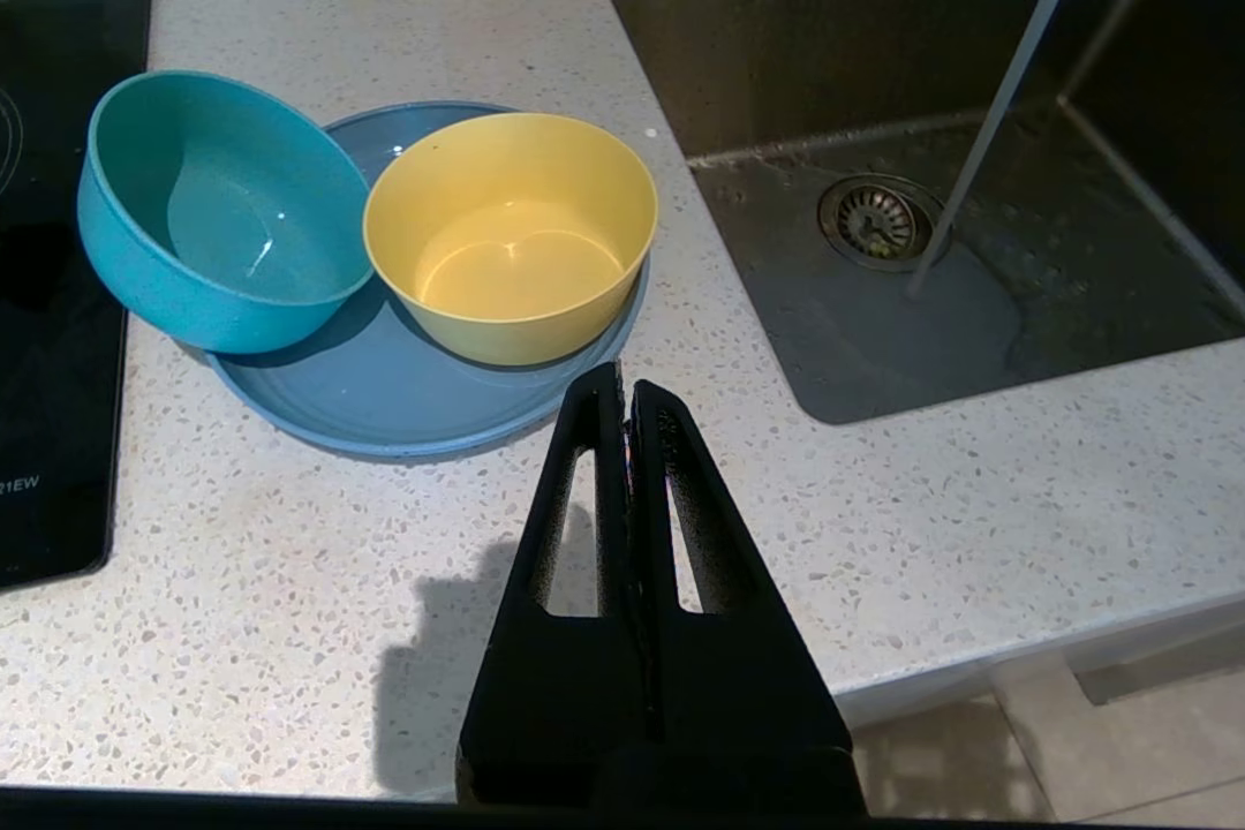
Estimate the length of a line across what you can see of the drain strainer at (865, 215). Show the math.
Real size ≈ 9.0 cm
Edge pixels: (821, 198), (928, 240)
Size in pixels = √((928 − 821)² + (240 − 198)²) = 115 px
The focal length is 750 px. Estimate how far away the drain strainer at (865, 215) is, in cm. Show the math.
Distance = focal length × real size ÷ size in pixels = 750 × 9.0 ÷ 115 = 58.7 cm
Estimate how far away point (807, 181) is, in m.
0.629
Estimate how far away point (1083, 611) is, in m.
0.278
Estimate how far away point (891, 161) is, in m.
0.641
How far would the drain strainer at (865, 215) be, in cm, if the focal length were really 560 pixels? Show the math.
Distance = focal length × real size ÷ size in pixels = 560 × 9.0 ÷ 115 = 43.8 cm
